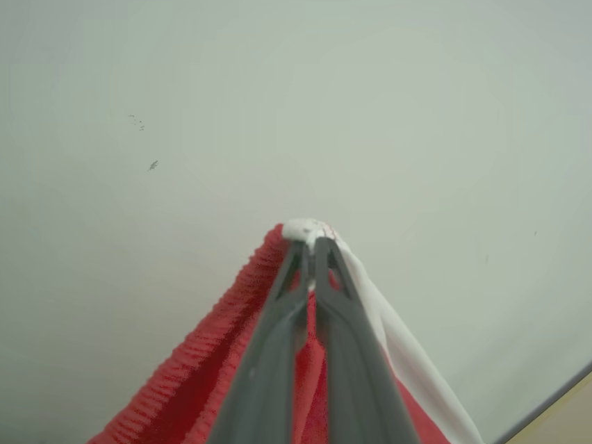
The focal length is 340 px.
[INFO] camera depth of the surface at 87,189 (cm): 28.8
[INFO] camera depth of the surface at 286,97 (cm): 31.4
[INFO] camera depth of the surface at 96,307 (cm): 33.1
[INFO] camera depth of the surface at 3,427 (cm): 33.5
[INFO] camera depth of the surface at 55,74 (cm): 24.9
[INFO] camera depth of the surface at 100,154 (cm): 28.2
